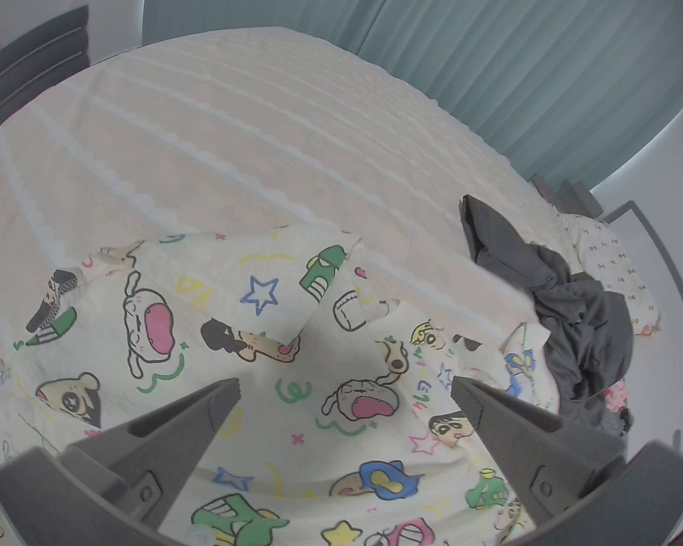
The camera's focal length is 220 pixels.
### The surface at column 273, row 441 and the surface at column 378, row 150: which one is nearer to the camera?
The surface at column 273, row 441.

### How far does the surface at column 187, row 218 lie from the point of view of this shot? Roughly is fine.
15 cm.

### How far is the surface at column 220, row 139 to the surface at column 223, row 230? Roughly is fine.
13 cm.

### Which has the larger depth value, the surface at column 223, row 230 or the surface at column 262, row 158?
The surface at column 262, row 158.

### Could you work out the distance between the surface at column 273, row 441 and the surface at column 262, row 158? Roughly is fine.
24 cm.

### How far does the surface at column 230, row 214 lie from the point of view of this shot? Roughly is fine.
16 cm.

